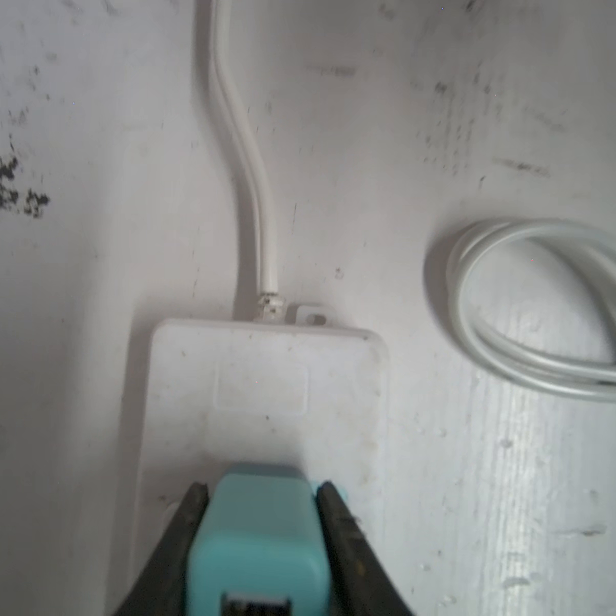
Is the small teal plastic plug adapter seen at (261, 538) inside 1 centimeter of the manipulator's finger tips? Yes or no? No
